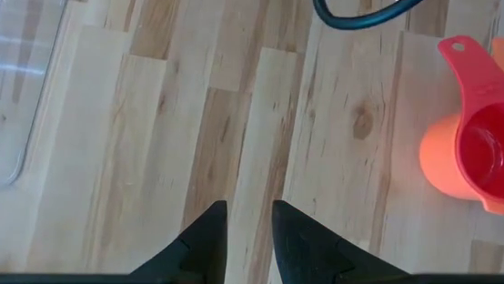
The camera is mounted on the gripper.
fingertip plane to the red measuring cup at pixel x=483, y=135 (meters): 0.166
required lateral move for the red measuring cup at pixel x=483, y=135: right
